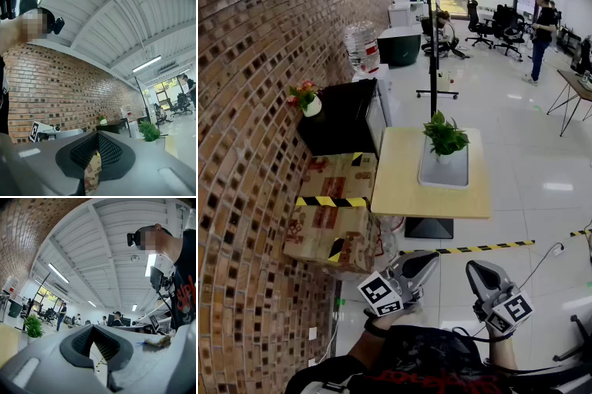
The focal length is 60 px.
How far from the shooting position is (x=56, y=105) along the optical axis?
30.10 inches

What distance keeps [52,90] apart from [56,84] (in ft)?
0.329

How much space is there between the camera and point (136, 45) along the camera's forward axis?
1.656 m

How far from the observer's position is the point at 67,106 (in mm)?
865

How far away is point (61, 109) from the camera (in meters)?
0.790

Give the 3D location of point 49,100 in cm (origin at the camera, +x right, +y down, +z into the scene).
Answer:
(-61.4, 3.2, 71.9)

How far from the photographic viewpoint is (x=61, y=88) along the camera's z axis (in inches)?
34.82

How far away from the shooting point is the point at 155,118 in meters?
0.815

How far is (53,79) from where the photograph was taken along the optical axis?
2.736 ft

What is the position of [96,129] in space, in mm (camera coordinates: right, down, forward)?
(-36, 547, 1070)

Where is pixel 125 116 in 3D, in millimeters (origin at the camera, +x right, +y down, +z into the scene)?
(662, 446, 1440)

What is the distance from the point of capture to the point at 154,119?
2.644 feet

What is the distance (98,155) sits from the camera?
55.5cm
